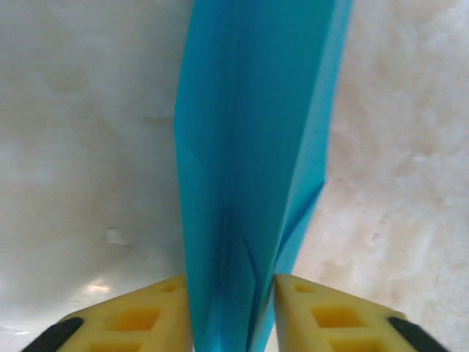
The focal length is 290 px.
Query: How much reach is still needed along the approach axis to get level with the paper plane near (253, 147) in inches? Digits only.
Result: 1.6
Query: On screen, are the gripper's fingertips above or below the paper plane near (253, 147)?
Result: below
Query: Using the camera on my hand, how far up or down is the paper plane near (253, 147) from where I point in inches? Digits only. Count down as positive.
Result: -1.3
